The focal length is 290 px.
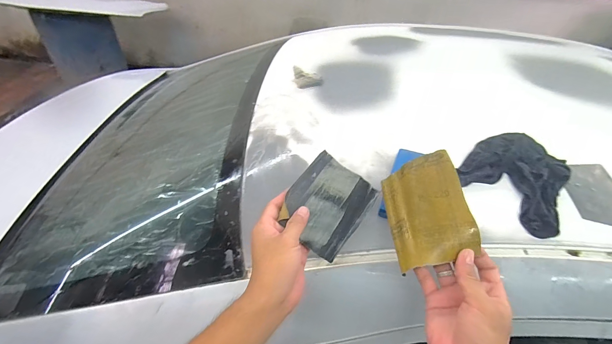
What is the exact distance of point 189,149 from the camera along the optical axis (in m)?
0.70

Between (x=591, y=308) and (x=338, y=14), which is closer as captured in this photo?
(x=591, y=308)

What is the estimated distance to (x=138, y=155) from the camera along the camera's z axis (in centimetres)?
77.1

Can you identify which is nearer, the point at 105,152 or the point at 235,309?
the point at 235,309

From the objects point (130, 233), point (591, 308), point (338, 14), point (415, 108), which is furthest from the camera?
point (338, 14)

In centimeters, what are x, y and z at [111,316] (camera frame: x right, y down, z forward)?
(-32.5, 24.2, 49.0)

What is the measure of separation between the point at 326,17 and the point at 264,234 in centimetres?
264.7

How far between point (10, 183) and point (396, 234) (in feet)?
4.28

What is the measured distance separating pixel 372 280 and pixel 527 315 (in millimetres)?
206

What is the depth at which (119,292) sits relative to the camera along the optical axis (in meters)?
0.51

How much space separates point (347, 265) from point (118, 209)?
1.713ft

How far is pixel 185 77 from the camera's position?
132.5cm

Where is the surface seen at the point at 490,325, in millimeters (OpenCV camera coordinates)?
(171, 142, 271)

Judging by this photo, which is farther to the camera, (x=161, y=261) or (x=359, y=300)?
(x=161, y=261)

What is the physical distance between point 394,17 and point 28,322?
9.390 feet

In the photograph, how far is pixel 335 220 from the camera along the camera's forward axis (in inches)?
15.94

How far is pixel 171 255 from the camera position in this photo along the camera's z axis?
52.2 centimetres

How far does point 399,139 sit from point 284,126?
24.9cm

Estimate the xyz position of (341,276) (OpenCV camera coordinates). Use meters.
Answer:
(0.052, 0.156, 0.438)

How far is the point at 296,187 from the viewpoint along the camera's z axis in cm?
41.2

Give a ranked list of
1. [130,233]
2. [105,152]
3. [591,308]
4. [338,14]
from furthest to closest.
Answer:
[338,14]
[105,152]
[130,233]
[591,308]

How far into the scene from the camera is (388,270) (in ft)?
1.41

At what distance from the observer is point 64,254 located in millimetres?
600
